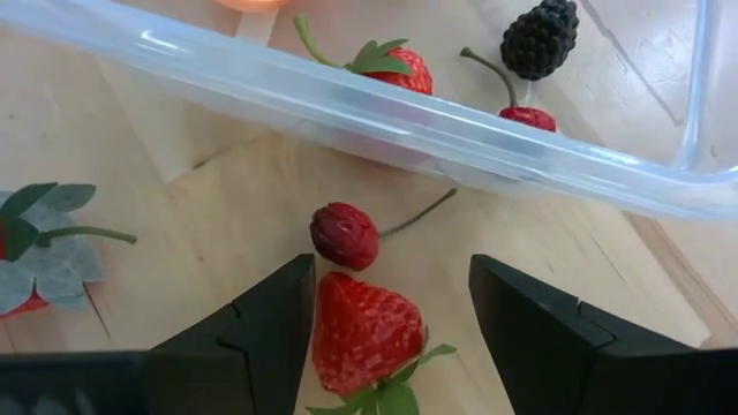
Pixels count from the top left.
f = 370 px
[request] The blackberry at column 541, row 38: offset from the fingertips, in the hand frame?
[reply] Right 48 millimeters, up 66 millimeters, forward 40 millimeters.
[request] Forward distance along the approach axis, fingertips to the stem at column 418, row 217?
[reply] 25 millimeters.
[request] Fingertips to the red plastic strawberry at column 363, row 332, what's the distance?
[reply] 21 millimeters.
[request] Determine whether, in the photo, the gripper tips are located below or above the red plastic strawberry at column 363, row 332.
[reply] Above.
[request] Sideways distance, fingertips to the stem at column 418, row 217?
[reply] Right 7 millimeters.
